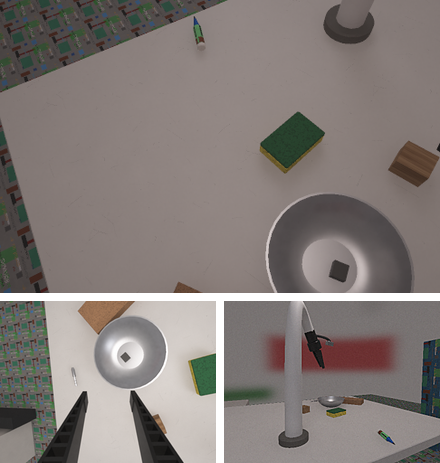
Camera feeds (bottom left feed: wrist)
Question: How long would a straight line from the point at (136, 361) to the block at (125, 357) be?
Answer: That's roughly 0.033 metres.

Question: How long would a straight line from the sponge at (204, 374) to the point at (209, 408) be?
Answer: That's roughly 0.094 metres.

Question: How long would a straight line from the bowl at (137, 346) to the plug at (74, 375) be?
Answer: That's roughly 0.204 metres.

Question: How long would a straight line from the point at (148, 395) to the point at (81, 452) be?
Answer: That's roughly 0.294 metres.

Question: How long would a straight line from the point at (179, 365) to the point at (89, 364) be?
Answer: That's roughly 0.245 metres.

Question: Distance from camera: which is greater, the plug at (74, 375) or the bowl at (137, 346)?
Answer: The plug, I'd say.

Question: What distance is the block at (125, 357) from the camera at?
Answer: I'd estimate 0.347 metres.

